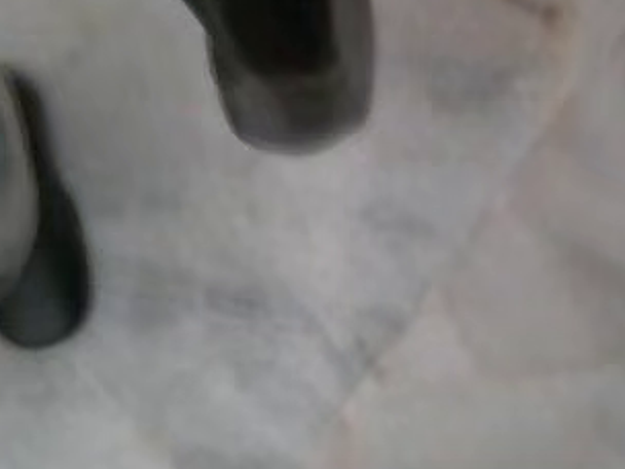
1. Guess how far pixel [484, 161] is from the lens.
about 61.9 cm
2. How much is the distance from pixel [480, 383] to pixel [136, 128]?
about 31.3 cm
3. Does pixel [545, 282] sit beyond the 40 cm mark from the camera? Return a boolean.
true
4. Kindly provide the distance between pixel [564, 105] and pixel [484, 161].
about 8.4 cm
5. Using depth, how far is pixel [58, 254] from pixel [545, 282]?
about 34.9 cm
6. Distance of pixel [564, 105] from the lens?
about 62.8 cm
